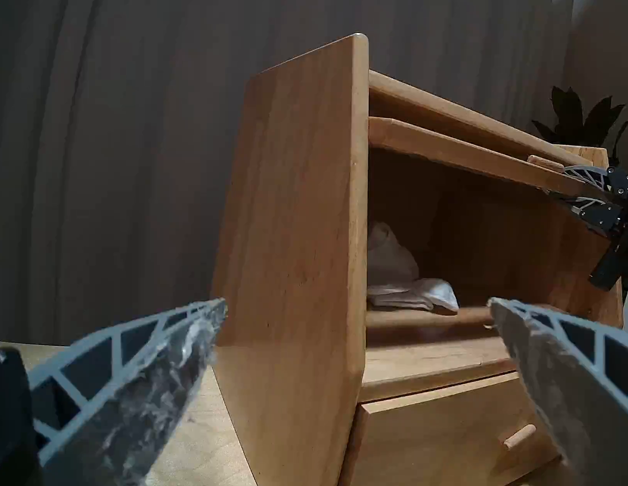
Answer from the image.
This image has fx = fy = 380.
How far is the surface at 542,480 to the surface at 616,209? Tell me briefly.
I'd say 308 mm.
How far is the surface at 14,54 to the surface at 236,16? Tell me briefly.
I'd say 545 mm.
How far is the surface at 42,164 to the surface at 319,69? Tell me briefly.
I'd say 836 mm.
